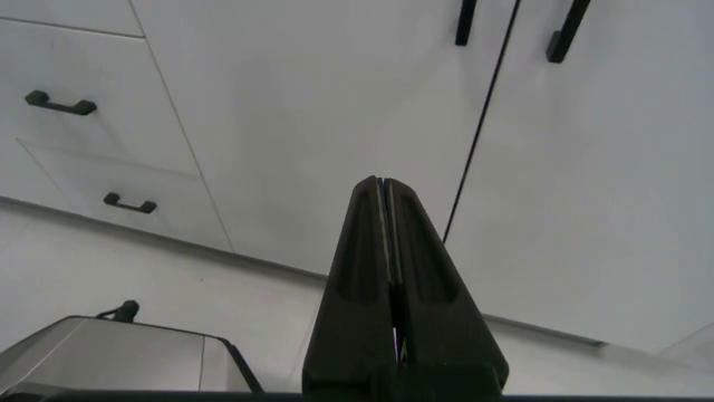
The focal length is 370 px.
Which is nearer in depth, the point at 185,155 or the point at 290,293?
The point at 185,155.

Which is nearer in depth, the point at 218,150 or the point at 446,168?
The point at 446,168.

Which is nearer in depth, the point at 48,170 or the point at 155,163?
The point at 155,163.

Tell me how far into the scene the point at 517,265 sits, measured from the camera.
55.1 cm.

